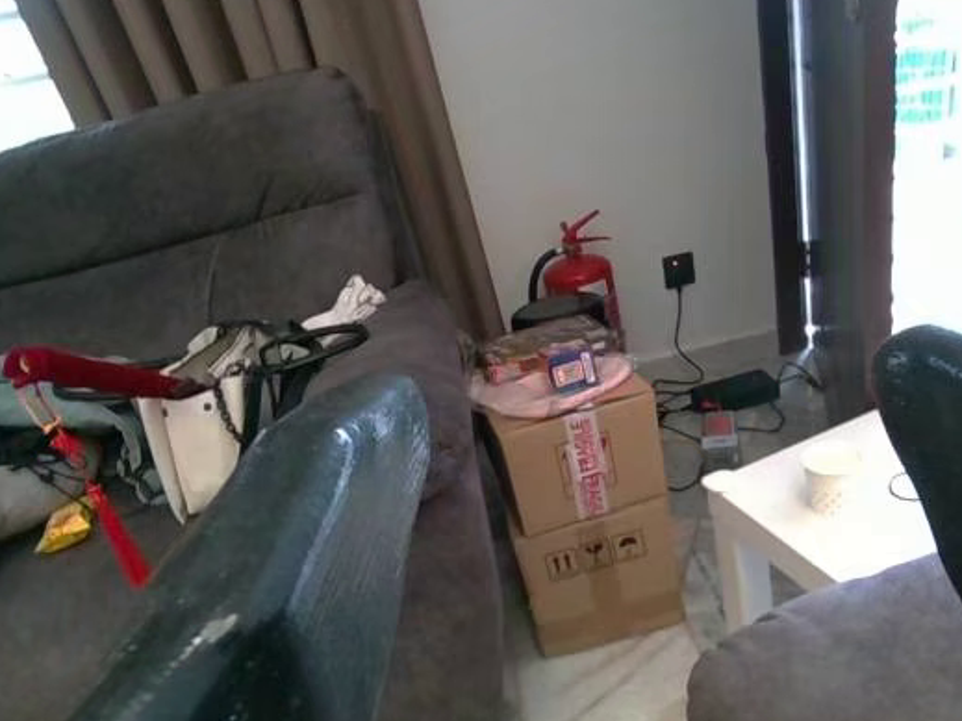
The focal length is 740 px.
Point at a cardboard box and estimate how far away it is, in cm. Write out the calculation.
Position in the image: (601, 575)
Edge pixels: (528, 591), (676, 562)
Apparent span = sqrt((676 - 528)^2 + (591 - 562)^2) = 151 px
Actual span: about 23.4 cm
Distance = focal length * actual span / apparent span = 740 * 23.4 / 151 = 114.7 cm
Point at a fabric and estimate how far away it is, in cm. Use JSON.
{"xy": [136, 41], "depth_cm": 132.7}
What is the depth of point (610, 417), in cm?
105.2
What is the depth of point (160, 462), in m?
0.923
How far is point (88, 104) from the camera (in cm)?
135.6
